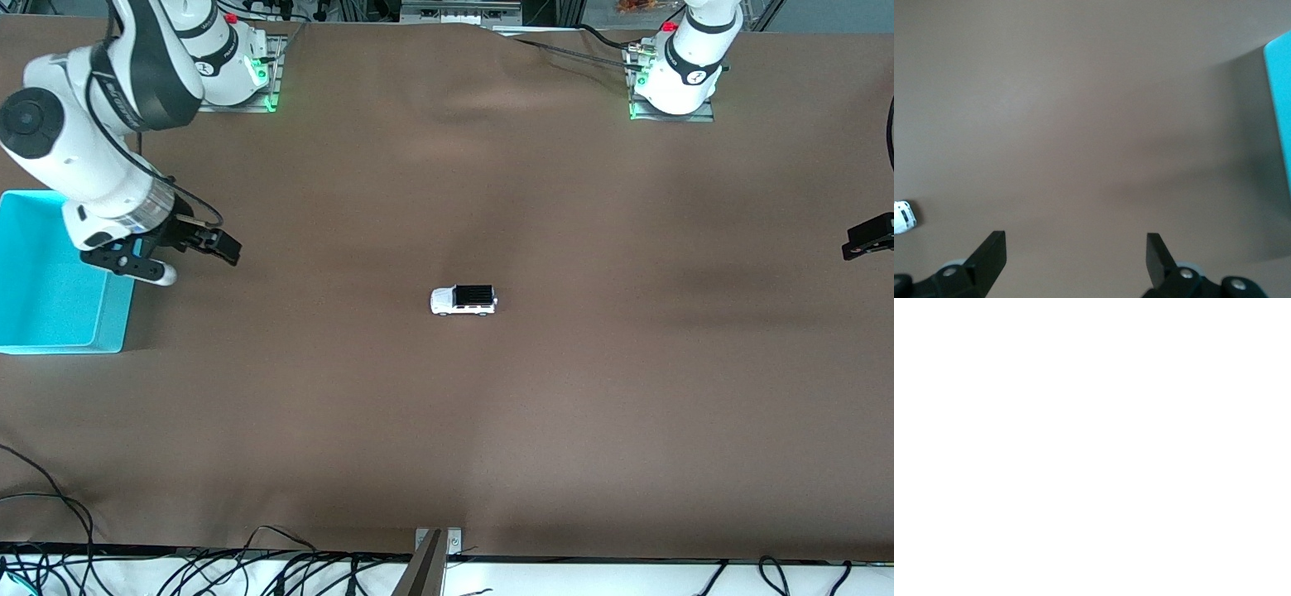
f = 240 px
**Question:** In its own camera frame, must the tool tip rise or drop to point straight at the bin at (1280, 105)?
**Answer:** up

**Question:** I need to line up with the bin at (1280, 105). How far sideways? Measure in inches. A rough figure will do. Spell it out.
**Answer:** right eleven inches

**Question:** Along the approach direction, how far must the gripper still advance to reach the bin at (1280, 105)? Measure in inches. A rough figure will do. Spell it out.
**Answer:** eight inches

